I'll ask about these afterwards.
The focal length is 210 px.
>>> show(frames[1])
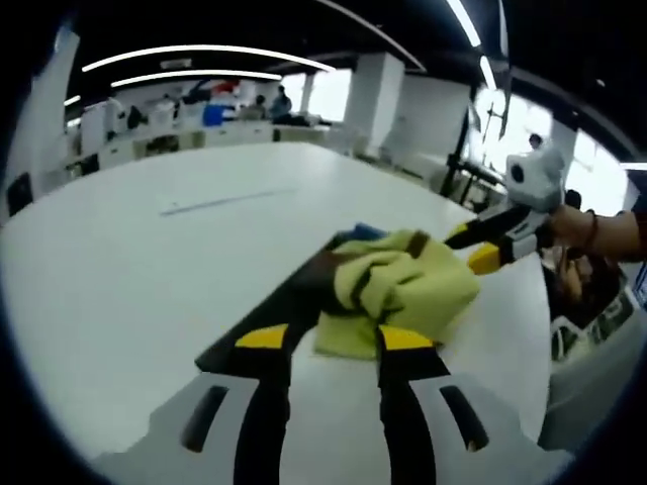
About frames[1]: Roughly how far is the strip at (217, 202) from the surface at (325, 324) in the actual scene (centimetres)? Somewhere around 29.0 cm.
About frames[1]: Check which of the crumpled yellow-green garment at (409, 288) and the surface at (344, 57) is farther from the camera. My answer is the surface at (344, 57).
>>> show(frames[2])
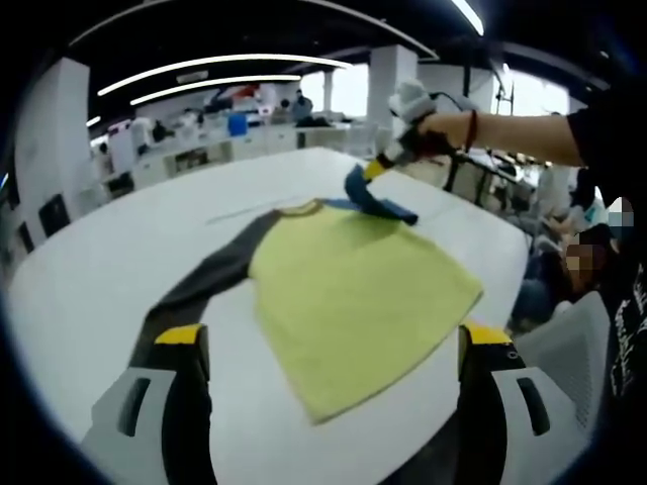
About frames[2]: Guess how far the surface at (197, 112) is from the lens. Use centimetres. 432.6 cm.
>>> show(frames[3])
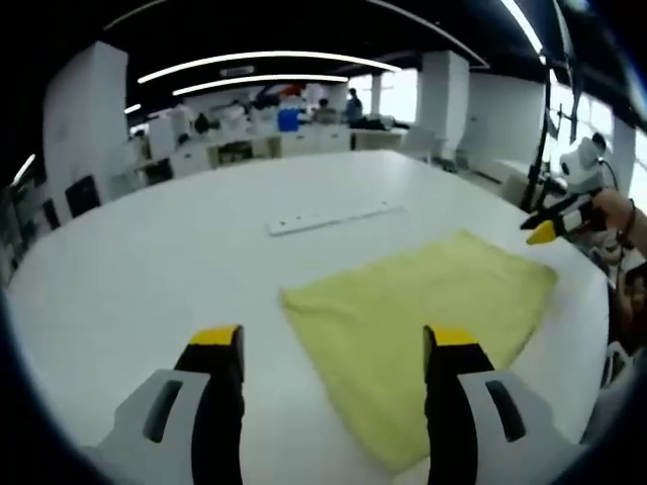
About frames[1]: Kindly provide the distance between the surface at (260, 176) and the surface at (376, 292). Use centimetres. It comes to 43.7 cm.
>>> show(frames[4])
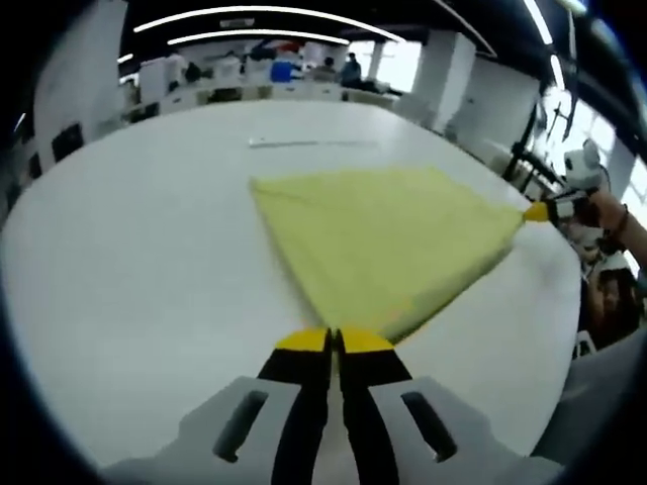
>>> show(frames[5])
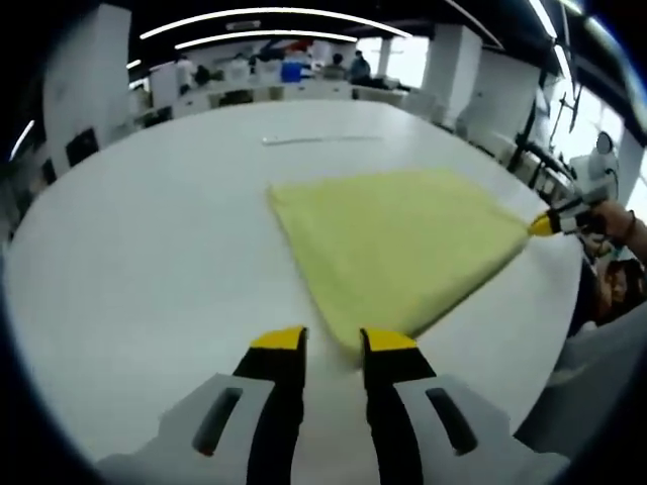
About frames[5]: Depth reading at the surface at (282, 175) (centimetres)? Close to 30.8 cm.
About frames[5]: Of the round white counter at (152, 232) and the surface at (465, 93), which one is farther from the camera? The surface at (465, 93) sits farther back.
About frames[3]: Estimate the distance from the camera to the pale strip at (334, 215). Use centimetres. That's 41.9 cm.
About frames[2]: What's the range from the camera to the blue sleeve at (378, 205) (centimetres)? Around 44.5 cm.
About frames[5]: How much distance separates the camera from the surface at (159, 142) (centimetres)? The depth is 44.4 cm.
